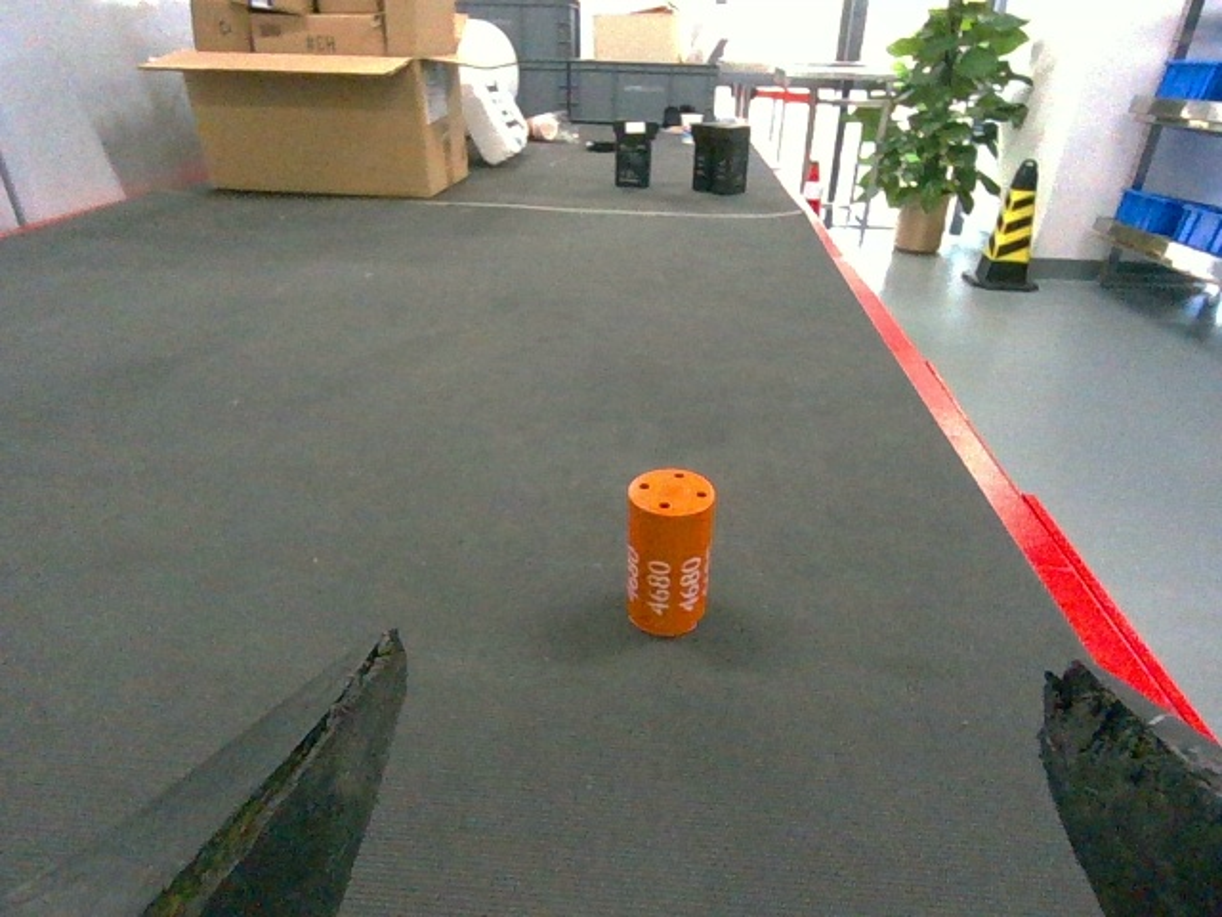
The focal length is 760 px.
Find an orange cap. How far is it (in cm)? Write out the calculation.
Location: (671, 551)
Edge pixels: (672, 469), (672, 637)
Size in the image = 637 - 469 = 168 px
True size: about 8.9 cm
Distance = focal length * true size / size in the image = 760 * 8.9 / 168 = 40.3 cm
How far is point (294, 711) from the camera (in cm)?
8.3
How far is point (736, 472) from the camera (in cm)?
56.4
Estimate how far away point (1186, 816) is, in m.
0.074
